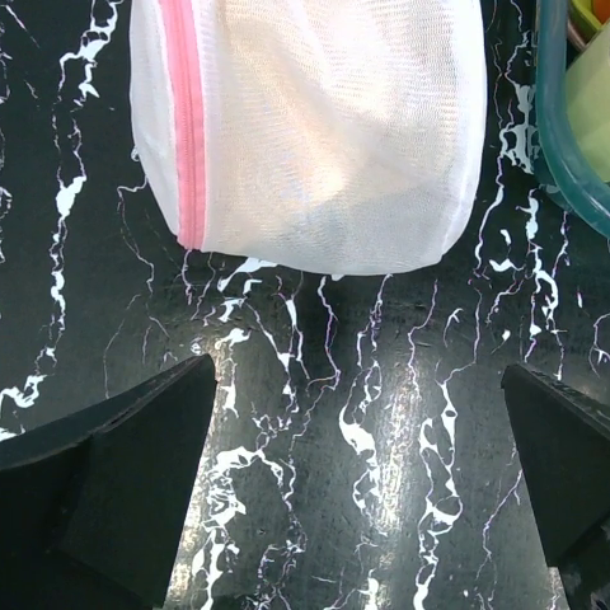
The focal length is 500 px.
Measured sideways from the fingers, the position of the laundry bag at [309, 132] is 2 centimetres to the left.
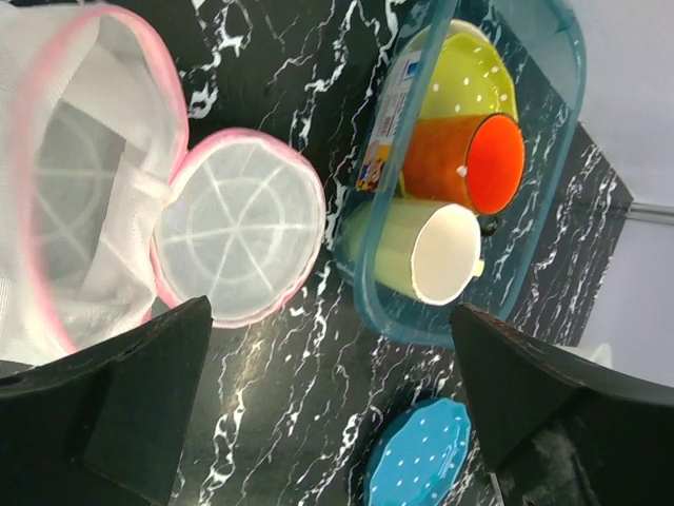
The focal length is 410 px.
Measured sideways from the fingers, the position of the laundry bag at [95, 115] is 13 centimetres to the left.
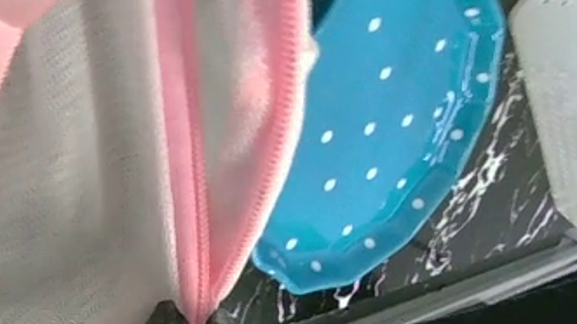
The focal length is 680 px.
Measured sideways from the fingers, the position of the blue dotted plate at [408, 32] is 11 centimetres to the right.
